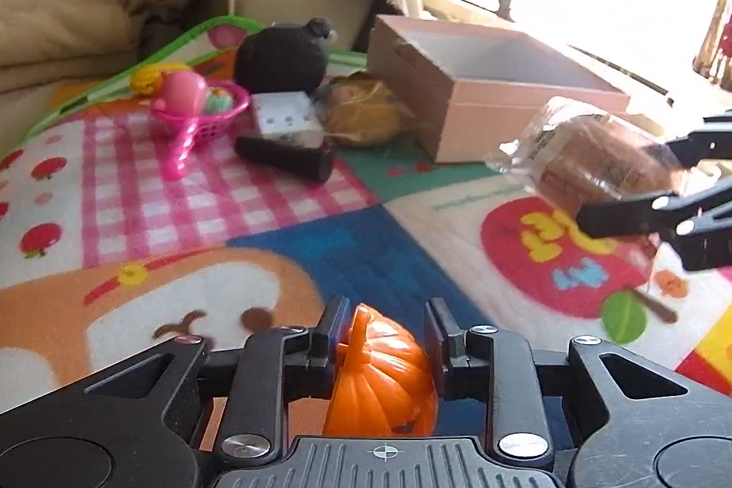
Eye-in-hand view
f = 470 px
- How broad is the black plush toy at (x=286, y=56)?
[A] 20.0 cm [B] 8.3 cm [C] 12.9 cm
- B
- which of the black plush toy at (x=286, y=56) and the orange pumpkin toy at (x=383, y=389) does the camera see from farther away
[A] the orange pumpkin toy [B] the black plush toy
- B
